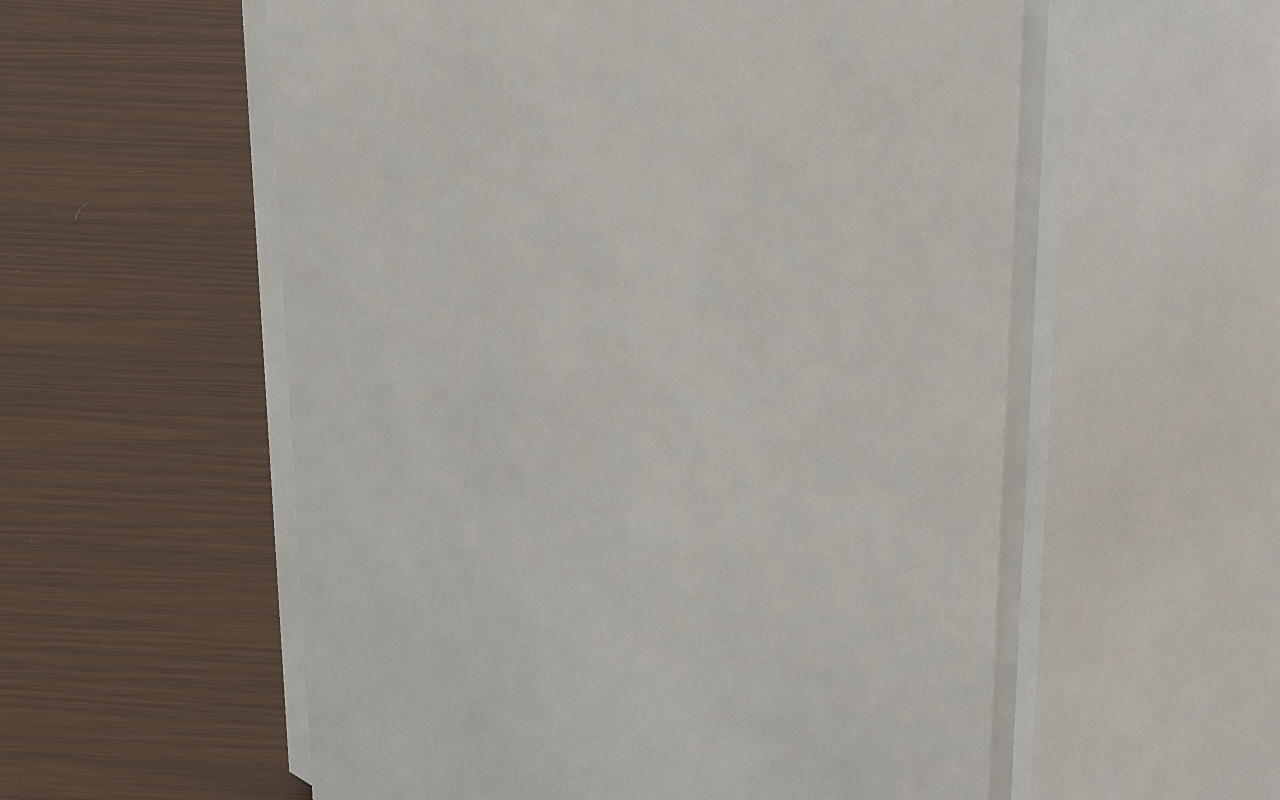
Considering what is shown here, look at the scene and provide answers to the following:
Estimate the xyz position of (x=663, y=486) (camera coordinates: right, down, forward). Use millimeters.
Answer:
(3, 13, 535)

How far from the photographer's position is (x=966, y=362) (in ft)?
1.572

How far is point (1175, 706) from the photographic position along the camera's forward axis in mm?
525

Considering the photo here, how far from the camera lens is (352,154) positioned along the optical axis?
1.853 feet

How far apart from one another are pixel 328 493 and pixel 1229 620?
15.7 cm

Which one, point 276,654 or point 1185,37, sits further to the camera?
point 276,654

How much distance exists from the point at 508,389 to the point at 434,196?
32mm

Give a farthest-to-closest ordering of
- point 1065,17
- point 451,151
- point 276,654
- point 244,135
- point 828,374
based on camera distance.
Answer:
point 244,135
point 276,654
point 451,151
point 828,374
point 1065,17

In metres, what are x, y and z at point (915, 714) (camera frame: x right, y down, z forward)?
(0.039, 0.044, 0.510)

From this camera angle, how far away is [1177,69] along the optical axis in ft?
1.551

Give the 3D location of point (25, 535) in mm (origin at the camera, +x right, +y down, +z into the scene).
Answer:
(-125, 28, 735)

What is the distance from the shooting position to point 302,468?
23.79 inches

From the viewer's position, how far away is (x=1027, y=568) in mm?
491

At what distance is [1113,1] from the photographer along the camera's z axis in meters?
0.458

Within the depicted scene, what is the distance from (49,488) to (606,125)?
27.0cm

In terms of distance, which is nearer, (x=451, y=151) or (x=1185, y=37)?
(x=1185, y=37)

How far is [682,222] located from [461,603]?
0.322ft

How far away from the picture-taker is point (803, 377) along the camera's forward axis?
0.504m

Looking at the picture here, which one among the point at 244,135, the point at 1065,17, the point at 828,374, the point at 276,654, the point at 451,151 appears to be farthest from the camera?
the point at 244,135

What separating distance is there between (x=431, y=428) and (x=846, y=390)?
3.83 inches

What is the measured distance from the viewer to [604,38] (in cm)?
51.1

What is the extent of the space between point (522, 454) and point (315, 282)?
5.1 centimetres

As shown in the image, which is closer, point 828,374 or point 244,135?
point 828,374
